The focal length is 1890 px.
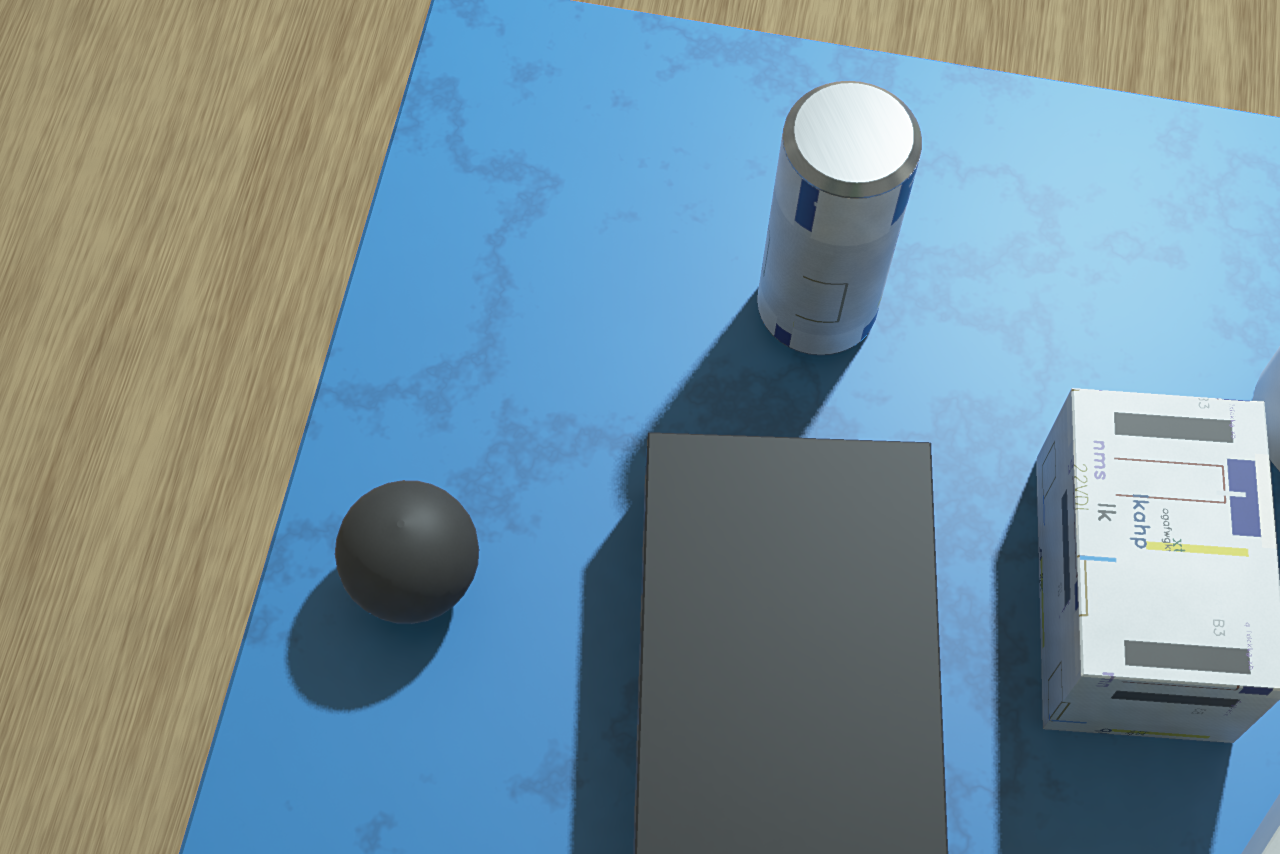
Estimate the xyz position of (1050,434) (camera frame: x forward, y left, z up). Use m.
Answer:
(0.779, -0.169, -0.003)

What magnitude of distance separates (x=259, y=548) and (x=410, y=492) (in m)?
0.981

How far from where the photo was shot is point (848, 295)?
775 mm

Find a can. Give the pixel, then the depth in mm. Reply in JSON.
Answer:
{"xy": [836, 214], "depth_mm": 719}

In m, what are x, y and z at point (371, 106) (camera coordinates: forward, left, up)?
(1.889, 0.268, 0.320)

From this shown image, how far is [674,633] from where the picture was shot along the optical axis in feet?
2.333

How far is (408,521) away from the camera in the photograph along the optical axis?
72.6cm

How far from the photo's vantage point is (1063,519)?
743 millimetres

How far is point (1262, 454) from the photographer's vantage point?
73.3cm

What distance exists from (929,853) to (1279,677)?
0.477 ft

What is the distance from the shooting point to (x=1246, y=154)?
87.5 cm

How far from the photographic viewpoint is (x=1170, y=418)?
0.739 metres

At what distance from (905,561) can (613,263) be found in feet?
0.673

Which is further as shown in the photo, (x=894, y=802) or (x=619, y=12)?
(x=619, y=12)

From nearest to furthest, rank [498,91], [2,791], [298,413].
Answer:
[498,91]
[2,791]
[298,413]

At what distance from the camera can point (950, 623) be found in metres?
0.772

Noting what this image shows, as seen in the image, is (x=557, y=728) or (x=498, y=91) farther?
(x=498, y=91)

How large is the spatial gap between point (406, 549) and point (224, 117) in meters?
1.253
